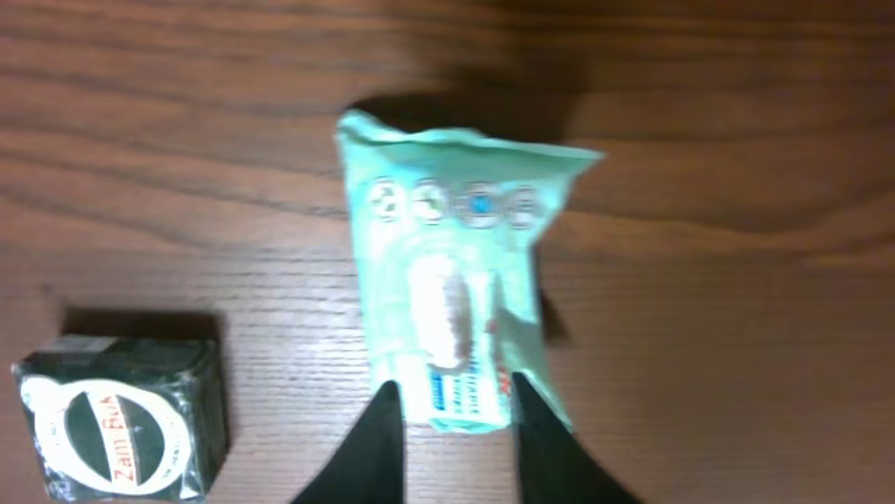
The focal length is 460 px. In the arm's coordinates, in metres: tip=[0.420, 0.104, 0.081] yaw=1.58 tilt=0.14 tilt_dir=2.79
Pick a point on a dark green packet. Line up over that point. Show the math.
Dark green packet: pixel (122, 396)
Where the gripper would land: (432, 272)
Offset right in the picture ≈ -0.114 m
Offset up in the picture ≈ -0.039 m
Picture right, in the arm's axes = (cos(yaw), sin(yaw)) = (cos(1.58), sin(1.58)) = (-0.009, 1.000)
Picture up, in the arm's axes = (-sin(yaw), cos(yaw)) = (-1.000, -0.009)
Move = offset right * picture right + offset up * picture up = -0.114 * (-0.009, 1.000) + (-0.039) * (-1.000, -0.009) = (0.040, -0.114) m
Goal = tip + move = (0.420, 0.104) + (0.040, -0.114) = (0.460, -0.010) m
Distance to move = sqrt(0.040^2 + (-0.114)^2) = 0.121 m
Lined up already (within 0.02 m)? 0.121 >= 0.02, so no
